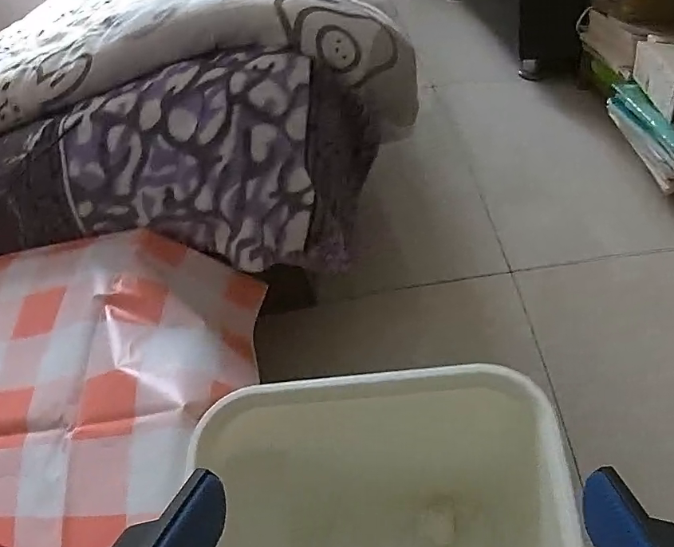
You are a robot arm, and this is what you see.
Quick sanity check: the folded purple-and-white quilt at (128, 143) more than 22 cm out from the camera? Yep
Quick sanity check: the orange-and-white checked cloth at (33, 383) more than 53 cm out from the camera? Nope
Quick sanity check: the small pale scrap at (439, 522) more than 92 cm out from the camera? Nope
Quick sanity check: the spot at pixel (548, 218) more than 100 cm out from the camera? Nope
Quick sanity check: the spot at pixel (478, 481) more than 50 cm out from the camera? Nope
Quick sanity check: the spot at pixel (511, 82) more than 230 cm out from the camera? Nope
